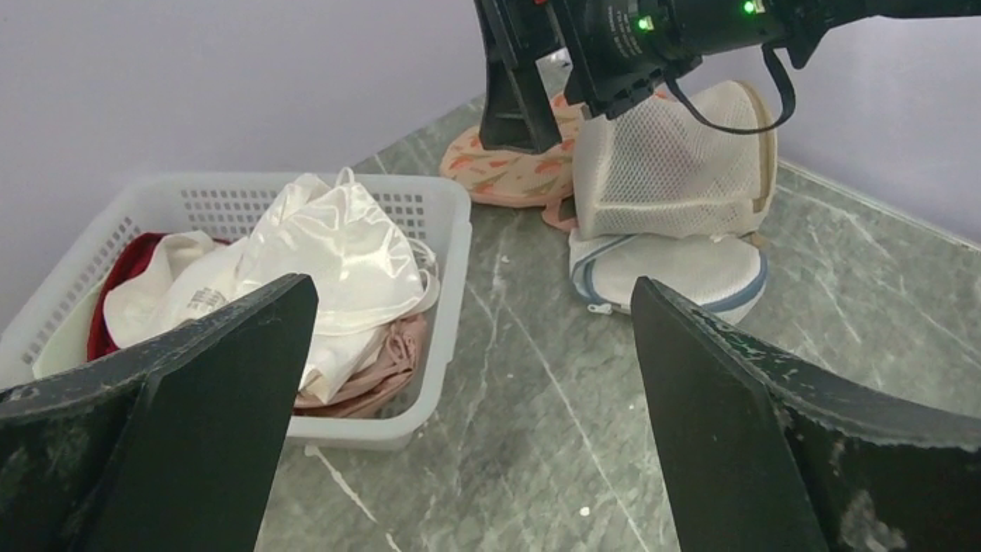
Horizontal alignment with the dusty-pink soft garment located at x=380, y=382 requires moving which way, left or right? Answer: left
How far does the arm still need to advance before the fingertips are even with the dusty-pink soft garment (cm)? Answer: 12.7 centimetres
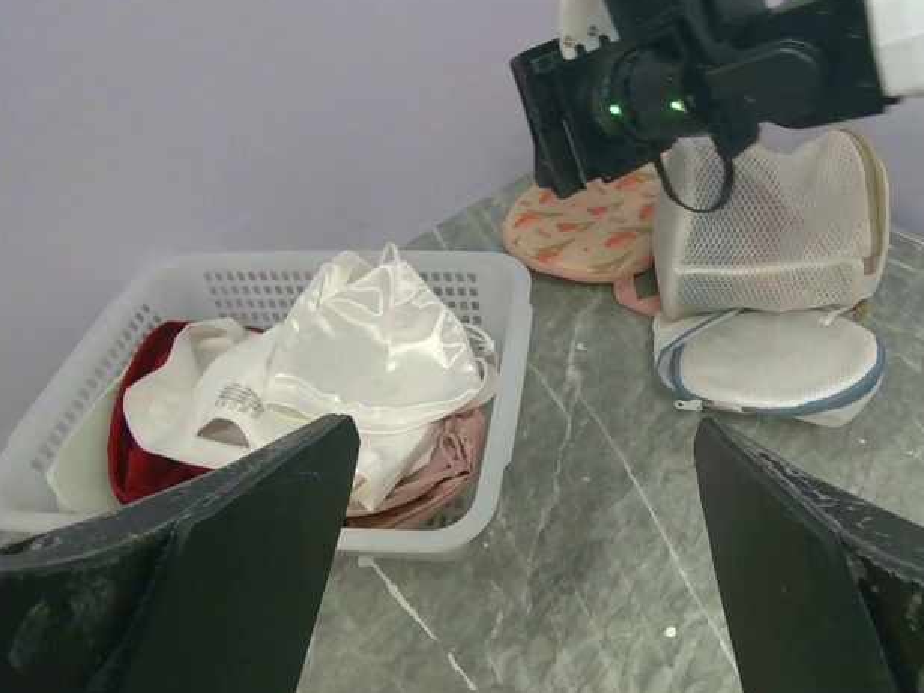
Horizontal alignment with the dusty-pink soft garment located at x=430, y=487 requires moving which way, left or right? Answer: left
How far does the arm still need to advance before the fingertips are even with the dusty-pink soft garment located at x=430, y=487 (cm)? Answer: 13.5 centimetres
